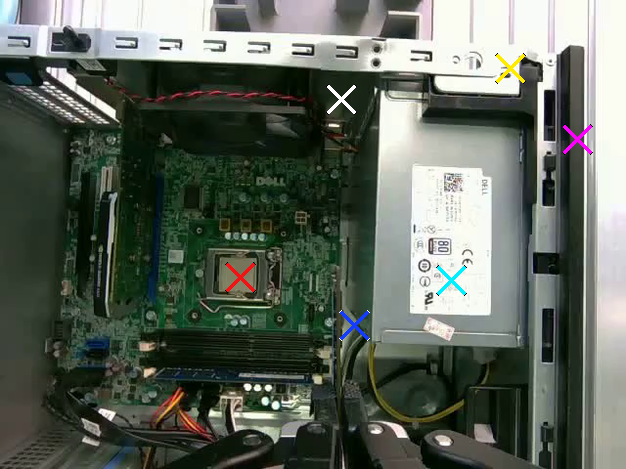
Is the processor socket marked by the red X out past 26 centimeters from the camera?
yes
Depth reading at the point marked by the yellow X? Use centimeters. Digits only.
19.5
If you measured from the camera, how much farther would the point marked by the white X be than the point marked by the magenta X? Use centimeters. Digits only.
5.7
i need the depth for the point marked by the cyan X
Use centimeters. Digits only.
20.2
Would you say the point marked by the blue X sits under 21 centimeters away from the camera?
no
